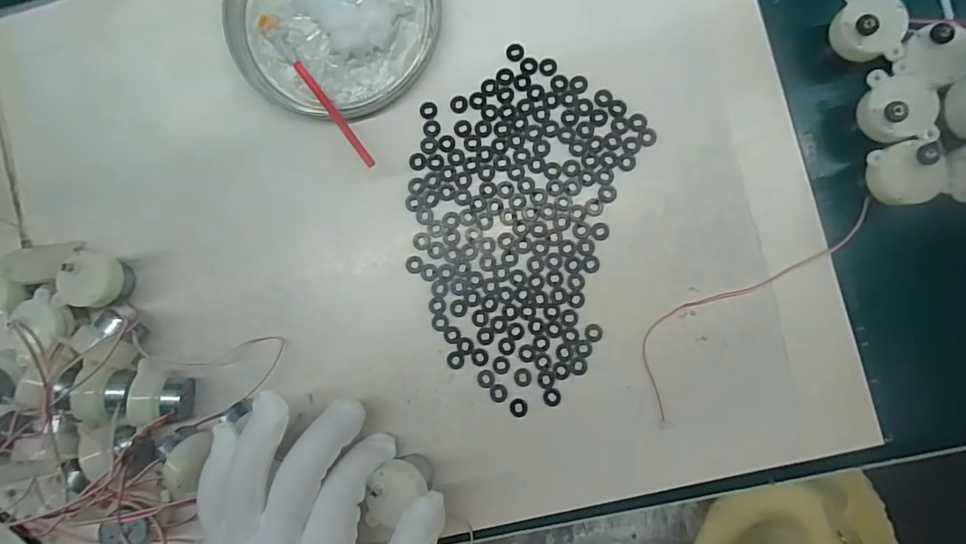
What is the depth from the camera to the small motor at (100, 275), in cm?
29.3
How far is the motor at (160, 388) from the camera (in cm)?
28.4
